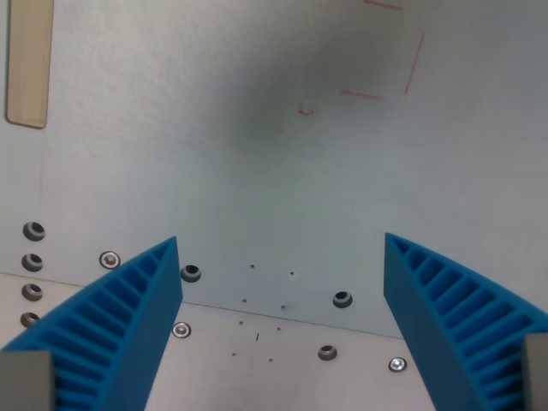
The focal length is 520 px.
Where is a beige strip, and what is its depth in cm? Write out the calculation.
Location: (28, 60)
Opposite edges: (6, 62), (49, 64)
Size in the image = sqrt((49 - 6)^2 + (64 - 62)^2) = 43 px
True size: about 3.4 cm
Distance from the camera = focal length * true size / size in the image = 520 * 3.4 / 43 = 41.1 cm
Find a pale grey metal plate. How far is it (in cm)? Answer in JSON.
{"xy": [257, 128], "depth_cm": 43.9}
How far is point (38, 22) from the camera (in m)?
0.398
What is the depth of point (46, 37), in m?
0.403
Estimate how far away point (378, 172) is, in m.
0.461
